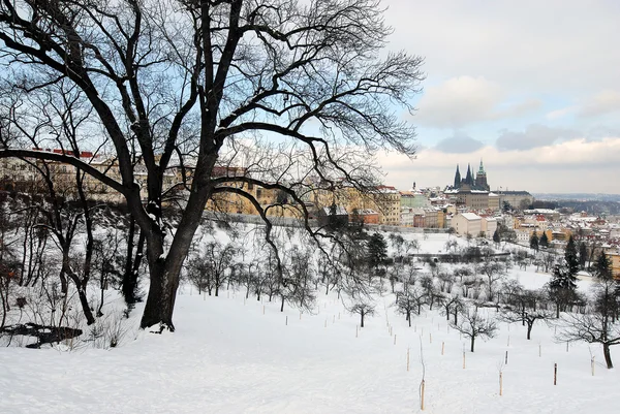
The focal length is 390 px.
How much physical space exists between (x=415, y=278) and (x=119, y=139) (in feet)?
180

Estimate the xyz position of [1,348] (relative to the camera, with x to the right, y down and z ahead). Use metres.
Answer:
(-4.30, 1.97, 5.41)

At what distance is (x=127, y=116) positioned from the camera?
830cm

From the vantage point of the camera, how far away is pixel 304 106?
796 cm

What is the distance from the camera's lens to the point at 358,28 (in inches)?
290

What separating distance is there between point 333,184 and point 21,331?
22.2 ft

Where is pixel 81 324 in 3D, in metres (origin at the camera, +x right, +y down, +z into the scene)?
(-5.31, 2.73, 9.01)

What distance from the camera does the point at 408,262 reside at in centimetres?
6675

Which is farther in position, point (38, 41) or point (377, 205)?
point (377, 205)

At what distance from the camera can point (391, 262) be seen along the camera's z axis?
60.0m

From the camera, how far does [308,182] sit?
8500 mm

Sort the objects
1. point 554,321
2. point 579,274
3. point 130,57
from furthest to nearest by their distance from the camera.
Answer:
point 579,274 → point 554,321 → point 130,57

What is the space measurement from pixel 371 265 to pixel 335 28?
5.01 metres

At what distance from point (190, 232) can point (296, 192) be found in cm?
245

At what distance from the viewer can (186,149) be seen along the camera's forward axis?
10406 millimetres

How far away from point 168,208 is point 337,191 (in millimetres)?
7239

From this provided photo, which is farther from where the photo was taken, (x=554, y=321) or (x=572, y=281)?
(x=572, y=281)

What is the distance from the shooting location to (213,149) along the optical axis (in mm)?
7820

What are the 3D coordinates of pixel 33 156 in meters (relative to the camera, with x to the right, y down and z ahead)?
(-4.85, -0.89, 6.81)

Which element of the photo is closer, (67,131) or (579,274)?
(67,131)

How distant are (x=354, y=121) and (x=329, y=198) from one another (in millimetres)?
1726

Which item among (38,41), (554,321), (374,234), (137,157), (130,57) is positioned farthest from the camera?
(554,321)

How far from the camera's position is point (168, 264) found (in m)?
7.72
